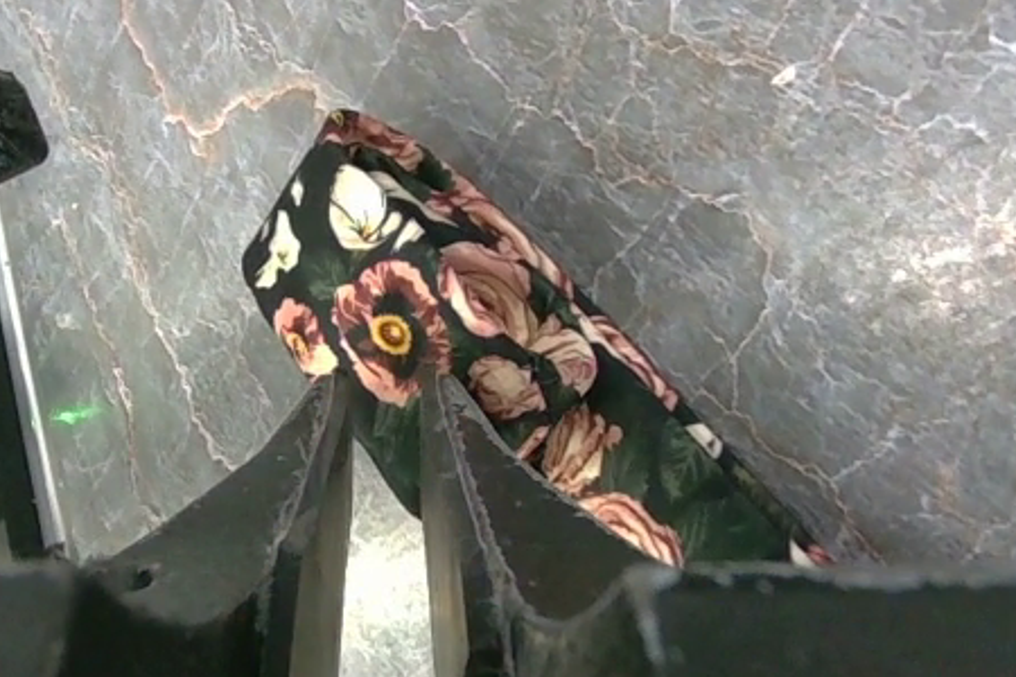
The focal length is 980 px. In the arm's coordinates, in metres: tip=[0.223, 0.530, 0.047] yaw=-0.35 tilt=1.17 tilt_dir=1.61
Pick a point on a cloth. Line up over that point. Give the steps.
Cloth: pixel (403, 280)
Going straight down, the gripper lands at: (521, 395)
Error right in the image: about -0.001 m
Error up in the image: about 0.018 m
Image right, in the arm's axes = (cos(yaw), sin(yaw)) = (cos(-0.35), sin(-0.35)) = (0.939, -0.343)
Image up, in the arm's axes = (-sin(yaw), cos(yaw)) = (0.343, 0.939)
Move = error right * image right + error up * image up = -0.001 * (0.939, -0.343) + 0.018 * (0.343, 0.939) = (0.005, 0.017) m
New position = tip + move = (0.223, 0.530) + (0.005, 0.017) = (0.228, 0.547) m
Length of the move = sqrt(0.005^2 + 0.017^2) = 0.018 m
Lined up before moving (within 0.02 m)? 0.018 < 0.02, so yes
